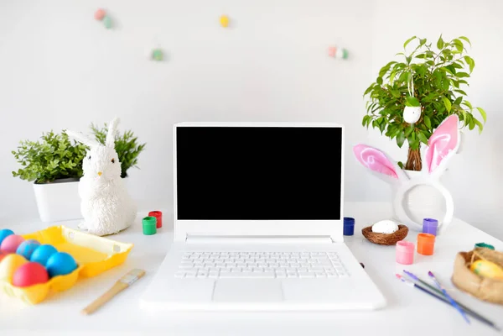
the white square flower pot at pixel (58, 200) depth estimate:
109.5 centimetres
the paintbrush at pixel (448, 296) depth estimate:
78.7 centimetres
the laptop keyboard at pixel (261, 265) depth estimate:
87.0 centimetres
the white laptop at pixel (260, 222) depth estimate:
96.5 centimetres
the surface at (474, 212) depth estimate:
126.4 centimetres
